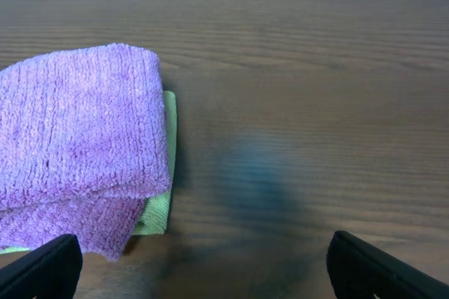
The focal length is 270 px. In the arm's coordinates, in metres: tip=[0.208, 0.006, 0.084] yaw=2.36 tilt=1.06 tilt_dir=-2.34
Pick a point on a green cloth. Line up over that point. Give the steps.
Green cloth: pixel (151, 225)
Where the gripper would land: (197, 285)
Offset right in the picture ≈ -0.032 m
Offset up in the picture ≈ 0.036 m
Picture right, in the arm's axes = (cos(yaw), sin(yaw)) = (cos(2.36), sin(2.36)) = (-0.710, 0.704)
Picture up, in the arm's axes = (-sin(yaw), cos(yaw)) = (-0.704, -0.710)
Move = offset right * picture right + offset up * picture up = -0.032 * (-0.710, 0.704) + 0.036 * (-0.704, -0.710) = (-0.003, -0.048) m
Goal = tip + move = (0.208, 0.006) + (-0.003, -0.048) = (0.205, -0.042) m
Distance to move = sqrt((-0.003)^2 + (-0.048)^2) = 0.048 m
Lined up before moving (within 0.02 m)? 0.048 >= 0.02, so no
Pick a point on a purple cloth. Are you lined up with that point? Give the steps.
Purple cloth: pixel (50, 169)
Where the gripper would land: (197, 285)
Offset right in the picture ≈ -0.084 m
Offset up in the picture ≈ 0.051 m
Picture right, in the arm's axes = (cos(yaw), sin(yaw)) = (cos(2.36), sin(2.36)) = (-0.710, 0.704)
Picture up, in the arm's axes = (-sin(yaw), cos(yaw)) = (-0.704, -0.710)
Move = offset right * picture right + offset up * picture up = -0.084 * (-0.710, 0.704) + 0.051 * (-0.704, -0.710) = (0.024, -0.095) m
Goal = tip + move = (0.208, 0.006) + (0.024, -0.095) = (0.232, -0.089) m
Distance to move = sqrt(0.024^2 + (-0.095)^2) = 0.098 m
Lined up (within 0.02 m)? 0.098 >= 0.02, so no
